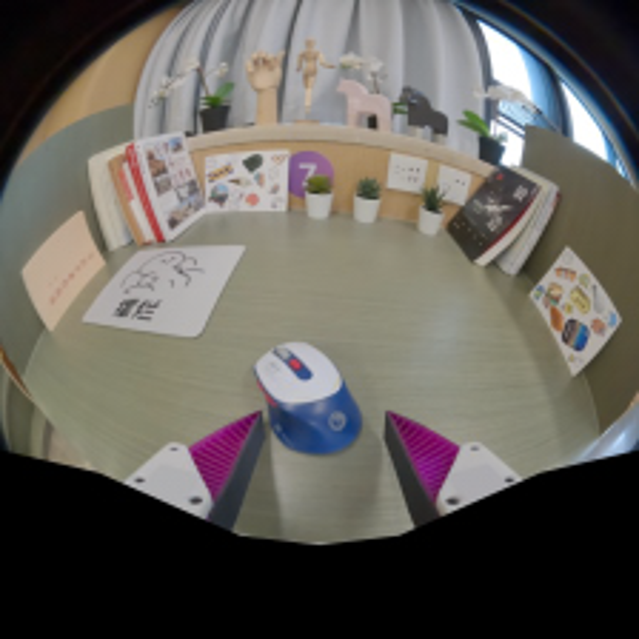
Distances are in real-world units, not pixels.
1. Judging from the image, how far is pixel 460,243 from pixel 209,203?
about 60.1 cm
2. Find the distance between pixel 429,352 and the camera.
about 26.1 cm
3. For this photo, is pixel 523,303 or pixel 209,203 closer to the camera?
pixel 523,303
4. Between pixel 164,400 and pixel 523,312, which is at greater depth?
pixel 523,312
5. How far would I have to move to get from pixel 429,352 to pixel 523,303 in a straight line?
about 27.7 cm
